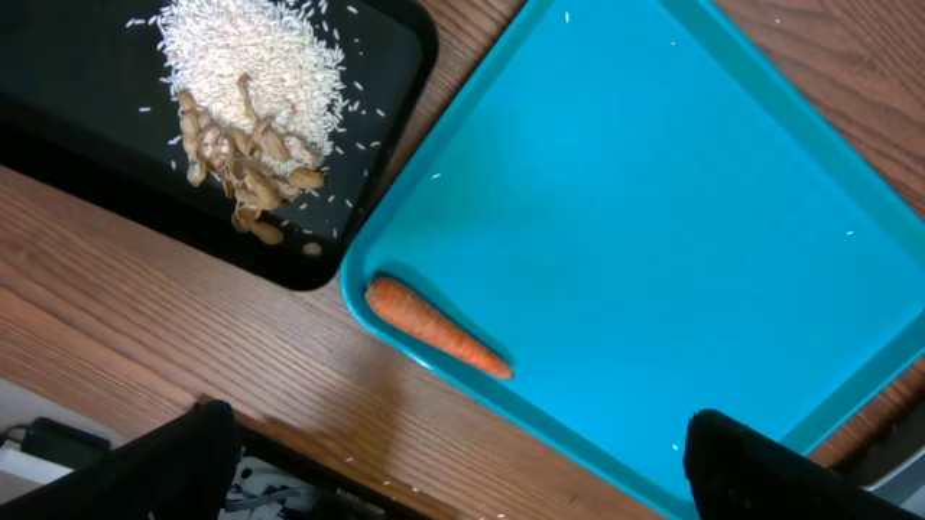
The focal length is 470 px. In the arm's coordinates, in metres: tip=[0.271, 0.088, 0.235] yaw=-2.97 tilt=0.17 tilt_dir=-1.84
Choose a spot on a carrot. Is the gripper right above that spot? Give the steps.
Carrot: pixel (402, 309)
Where the gripper would land: (438, 205)
Gap right in the image: about -0.025 m
Gap up in the image: about -0.068 m
Image right, in the arm's axes = (cos(yaw), sin(yaw)) = (cos(-2.97), sin(-2.97)) = (-0.985, -0.171)
Image up, in the arm's axes = (-sin(yaw), cos(yaw)) = (0.171, -0.985)
Move = gap right * image right + gap up * image up = -0.025 * (-0.985, -0.171) + (-0.068) * (0.171, -0.985) = (0.013, 0.071) m
New position = tip + move = (0.271, 0.088) + (0.013, 0.071) = (0.284, 0.159) m
Length of the move = sqrt(0.013^2 + 0.071^2) = 0.072 m
Lined up (within 0.02 m)? 0.072 >= 0.02, so no
